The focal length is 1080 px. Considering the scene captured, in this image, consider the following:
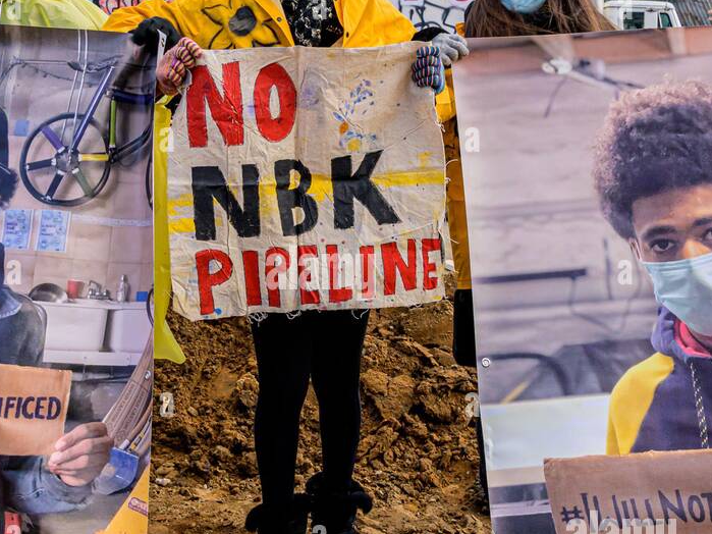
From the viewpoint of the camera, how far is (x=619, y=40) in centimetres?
310

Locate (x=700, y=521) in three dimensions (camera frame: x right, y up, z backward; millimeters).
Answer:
(889, -657, -2792)

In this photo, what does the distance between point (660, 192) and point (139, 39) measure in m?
1.51

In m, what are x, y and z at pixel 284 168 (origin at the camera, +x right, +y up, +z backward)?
(-0.21, 0.28, -3.12)

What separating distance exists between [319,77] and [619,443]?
1307 mm

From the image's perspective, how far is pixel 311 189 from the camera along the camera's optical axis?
3.13 m

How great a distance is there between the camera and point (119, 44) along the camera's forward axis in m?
3.08

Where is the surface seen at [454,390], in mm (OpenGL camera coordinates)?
(441, -555, -4827)

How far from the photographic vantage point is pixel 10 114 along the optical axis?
306 cm

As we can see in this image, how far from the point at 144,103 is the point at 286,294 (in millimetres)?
680

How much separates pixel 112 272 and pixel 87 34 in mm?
683

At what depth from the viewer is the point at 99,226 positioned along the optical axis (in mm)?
3019

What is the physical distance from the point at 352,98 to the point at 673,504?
1414 millimetres

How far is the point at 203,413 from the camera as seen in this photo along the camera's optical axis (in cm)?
477

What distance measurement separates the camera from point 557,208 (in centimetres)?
299

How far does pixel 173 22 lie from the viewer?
10.4ft

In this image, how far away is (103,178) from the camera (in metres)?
3.04

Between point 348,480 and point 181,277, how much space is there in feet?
2.80
